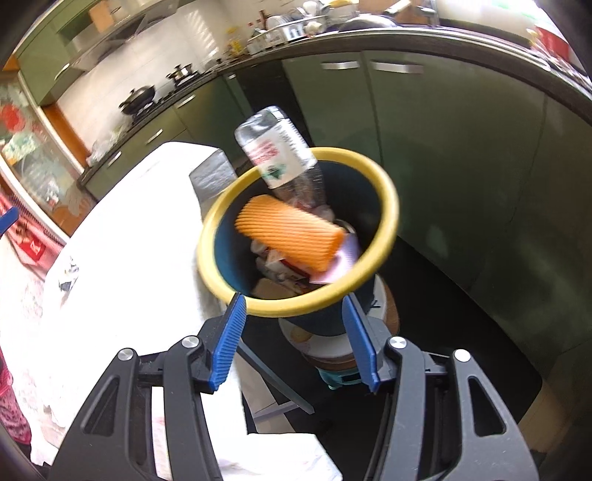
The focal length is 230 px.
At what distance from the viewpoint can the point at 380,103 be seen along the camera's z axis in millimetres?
446

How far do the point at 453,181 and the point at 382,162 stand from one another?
248 millimetres

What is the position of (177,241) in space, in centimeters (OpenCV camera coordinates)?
(-13.8, -0.1, 24.6)

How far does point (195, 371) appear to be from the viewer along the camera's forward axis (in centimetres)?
6.3

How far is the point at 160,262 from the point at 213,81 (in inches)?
61.03

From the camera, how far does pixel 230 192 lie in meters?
0.306

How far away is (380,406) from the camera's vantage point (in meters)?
0.554

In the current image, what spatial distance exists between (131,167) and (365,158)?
163.8 centimetres

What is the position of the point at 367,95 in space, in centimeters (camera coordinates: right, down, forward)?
(18.6, -36.7, 45.9)

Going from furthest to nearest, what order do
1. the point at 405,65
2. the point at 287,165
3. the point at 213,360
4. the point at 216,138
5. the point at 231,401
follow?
1. the point at 216,138
2. the point at 405,65
3. the point at 287,165
4. the point at 231,401
5. the point at 213,360

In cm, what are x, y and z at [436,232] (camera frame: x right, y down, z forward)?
(42.6, -3.0, 58.3)

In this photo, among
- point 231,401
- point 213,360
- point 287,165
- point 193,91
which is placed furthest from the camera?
point 193,91

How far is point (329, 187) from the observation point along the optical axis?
0.316m

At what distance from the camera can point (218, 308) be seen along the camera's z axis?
0.255m

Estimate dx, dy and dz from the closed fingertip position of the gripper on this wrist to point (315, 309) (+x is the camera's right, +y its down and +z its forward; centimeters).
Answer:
(1.6, 1.6, 4.4)

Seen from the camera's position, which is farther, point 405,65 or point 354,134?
point 354,134

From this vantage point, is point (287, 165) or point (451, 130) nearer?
point (287, 165)

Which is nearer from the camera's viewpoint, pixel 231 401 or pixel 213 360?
pixel 213 360

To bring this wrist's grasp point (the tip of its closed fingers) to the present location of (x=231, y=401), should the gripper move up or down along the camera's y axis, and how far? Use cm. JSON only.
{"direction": "down", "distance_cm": 12.1}

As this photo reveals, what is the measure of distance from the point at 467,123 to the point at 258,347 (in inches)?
37.58

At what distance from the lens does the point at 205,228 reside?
0.894 feet

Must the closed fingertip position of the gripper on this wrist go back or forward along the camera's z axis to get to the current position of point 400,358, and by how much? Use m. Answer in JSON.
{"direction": "back", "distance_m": 0.062}

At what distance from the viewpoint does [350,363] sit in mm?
405

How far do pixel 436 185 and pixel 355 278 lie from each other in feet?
1.520

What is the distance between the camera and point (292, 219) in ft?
0.861

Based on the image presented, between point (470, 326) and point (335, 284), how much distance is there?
739 millimetres

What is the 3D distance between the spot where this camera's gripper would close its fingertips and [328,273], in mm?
120
